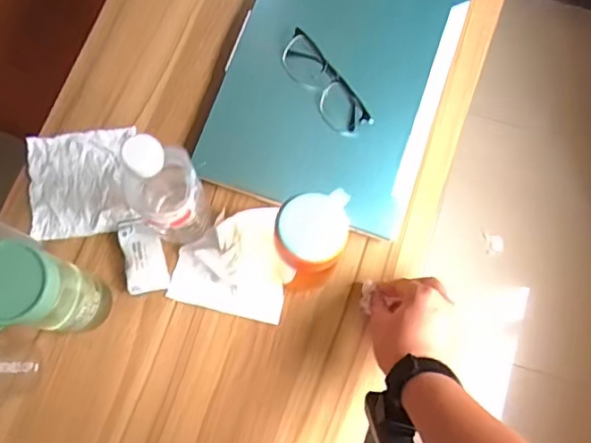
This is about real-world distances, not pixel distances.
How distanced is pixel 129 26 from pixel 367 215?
1.279 feet

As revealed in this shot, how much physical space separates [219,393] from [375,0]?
19.85 inches

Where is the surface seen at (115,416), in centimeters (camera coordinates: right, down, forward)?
(-19.6, 21.3, 61.9)

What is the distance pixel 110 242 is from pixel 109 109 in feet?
0.558

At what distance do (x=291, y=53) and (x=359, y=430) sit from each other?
1.439 ft

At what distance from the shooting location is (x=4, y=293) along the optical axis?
1.527ft

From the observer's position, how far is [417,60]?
2.280 feet

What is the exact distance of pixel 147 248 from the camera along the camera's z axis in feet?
2.115

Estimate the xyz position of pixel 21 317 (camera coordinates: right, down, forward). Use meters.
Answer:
(-0.225, 0.079, 0.466)

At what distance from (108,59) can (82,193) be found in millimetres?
179

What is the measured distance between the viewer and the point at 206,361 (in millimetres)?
636

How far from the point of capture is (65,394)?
622mm

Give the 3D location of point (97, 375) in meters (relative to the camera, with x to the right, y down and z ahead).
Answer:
(-0.219, 0.170, 0.627)

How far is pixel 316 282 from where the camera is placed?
65.6cm

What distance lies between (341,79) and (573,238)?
109.9 centimetres

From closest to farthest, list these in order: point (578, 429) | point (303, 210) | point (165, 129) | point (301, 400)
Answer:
point (303, 210)
point (301, 400)
point (165, 129)
point (578, 429)

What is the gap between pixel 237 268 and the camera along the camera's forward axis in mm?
644

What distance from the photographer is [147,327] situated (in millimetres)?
642

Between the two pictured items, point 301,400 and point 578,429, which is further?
point 578,429

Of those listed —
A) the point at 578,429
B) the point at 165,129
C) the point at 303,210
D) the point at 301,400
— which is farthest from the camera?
the point at 578,429

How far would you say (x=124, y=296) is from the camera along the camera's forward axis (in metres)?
0.647

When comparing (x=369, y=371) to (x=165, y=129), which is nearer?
(x=369, y=371)

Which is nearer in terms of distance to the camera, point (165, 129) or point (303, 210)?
point (303, 210)
